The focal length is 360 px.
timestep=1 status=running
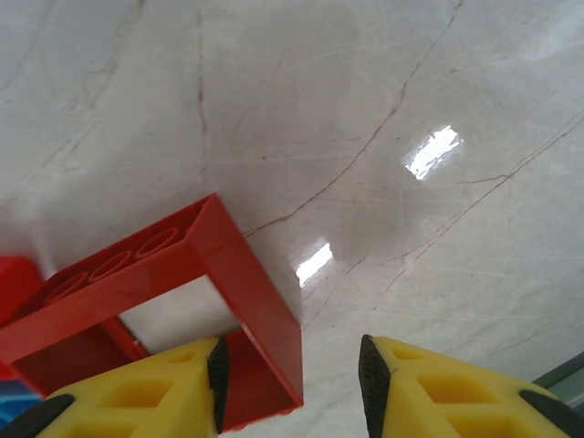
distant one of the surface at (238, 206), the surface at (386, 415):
surface at (238, 206)
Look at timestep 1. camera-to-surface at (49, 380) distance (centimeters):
10.1
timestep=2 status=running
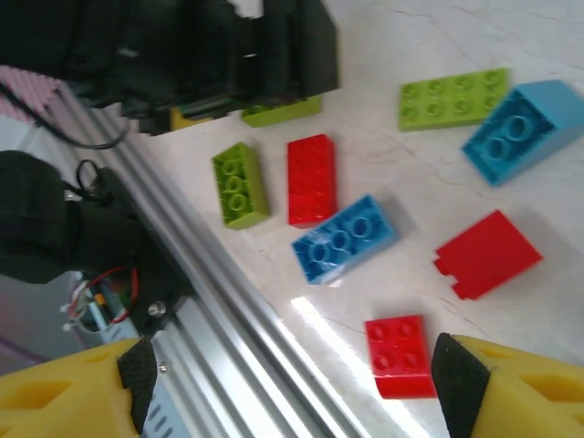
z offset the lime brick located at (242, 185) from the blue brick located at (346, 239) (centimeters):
4.7
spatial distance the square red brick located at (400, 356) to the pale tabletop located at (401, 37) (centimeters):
22.0
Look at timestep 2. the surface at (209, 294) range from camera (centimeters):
30.4
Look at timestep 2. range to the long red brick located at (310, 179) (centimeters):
25.4
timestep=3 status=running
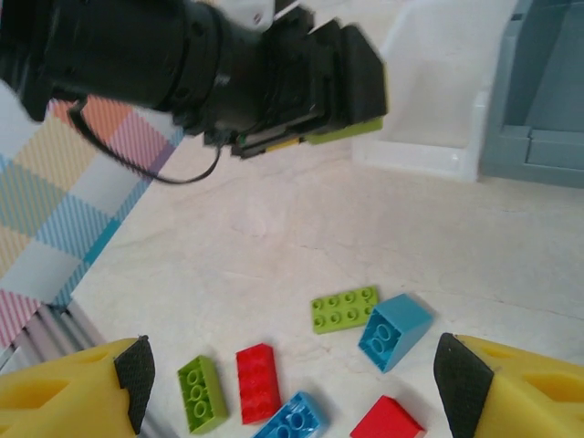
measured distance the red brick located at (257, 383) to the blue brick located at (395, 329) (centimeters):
13.4
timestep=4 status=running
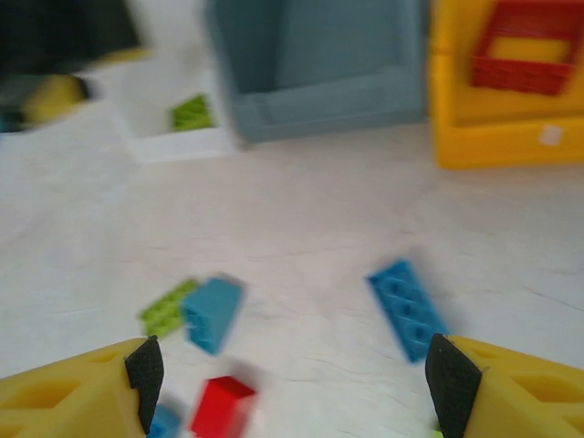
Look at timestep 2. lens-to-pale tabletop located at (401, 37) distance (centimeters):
26.0
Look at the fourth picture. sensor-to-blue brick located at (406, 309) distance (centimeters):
23.7
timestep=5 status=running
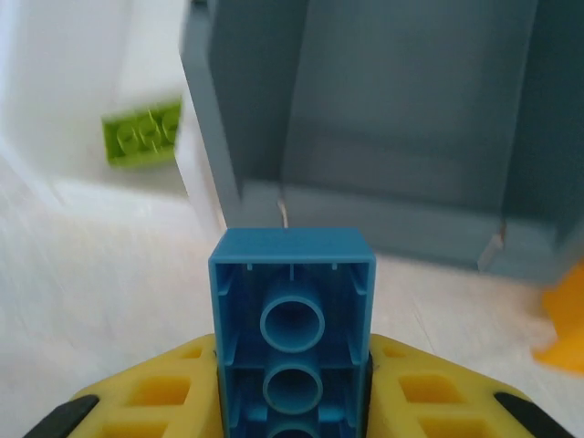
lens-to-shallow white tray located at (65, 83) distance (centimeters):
21.6
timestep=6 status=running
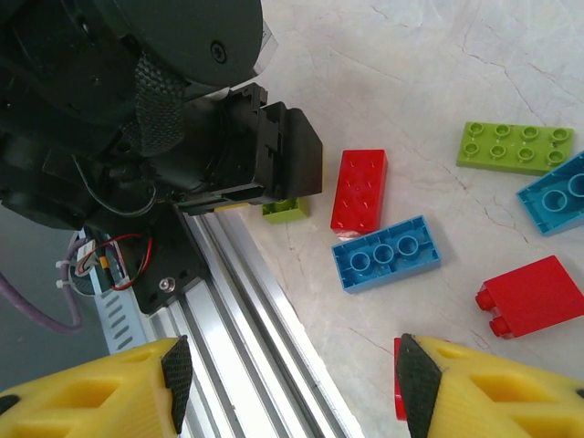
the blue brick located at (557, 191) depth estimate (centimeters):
21.1
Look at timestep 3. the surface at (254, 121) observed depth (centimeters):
20.2
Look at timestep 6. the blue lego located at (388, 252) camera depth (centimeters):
23.6
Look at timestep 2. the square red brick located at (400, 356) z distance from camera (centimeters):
20.0
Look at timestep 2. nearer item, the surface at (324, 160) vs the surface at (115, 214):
surface at (324, 160)
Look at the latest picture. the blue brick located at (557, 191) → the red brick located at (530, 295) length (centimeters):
7.0
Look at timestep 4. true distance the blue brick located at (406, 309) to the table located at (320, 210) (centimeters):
10.9
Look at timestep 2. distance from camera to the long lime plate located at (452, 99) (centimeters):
22.4
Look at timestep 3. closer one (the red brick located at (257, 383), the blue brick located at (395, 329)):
blue brick
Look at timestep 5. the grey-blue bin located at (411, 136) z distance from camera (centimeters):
20.7
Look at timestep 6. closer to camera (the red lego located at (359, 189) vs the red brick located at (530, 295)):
red brick
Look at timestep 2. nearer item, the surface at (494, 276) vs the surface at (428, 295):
surface at (494, 276)
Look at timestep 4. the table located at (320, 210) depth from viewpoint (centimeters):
30.5
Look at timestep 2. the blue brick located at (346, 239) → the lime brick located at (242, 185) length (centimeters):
9.6
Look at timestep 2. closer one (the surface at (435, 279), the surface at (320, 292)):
surface at (435, 279)
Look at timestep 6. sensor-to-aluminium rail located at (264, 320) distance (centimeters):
27.2
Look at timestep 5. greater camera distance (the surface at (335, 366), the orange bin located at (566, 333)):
orange bin located at (566, 333)
